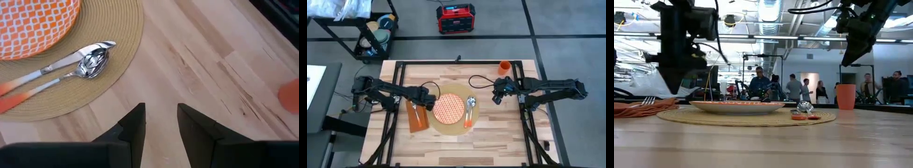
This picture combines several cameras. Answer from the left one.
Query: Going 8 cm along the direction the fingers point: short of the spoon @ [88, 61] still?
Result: yep
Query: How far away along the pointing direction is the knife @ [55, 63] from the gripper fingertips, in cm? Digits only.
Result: 15
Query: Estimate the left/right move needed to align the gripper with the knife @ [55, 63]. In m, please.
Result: left: 0.17
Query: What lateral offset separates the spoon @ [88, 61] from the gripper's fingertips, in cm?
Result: left: 10
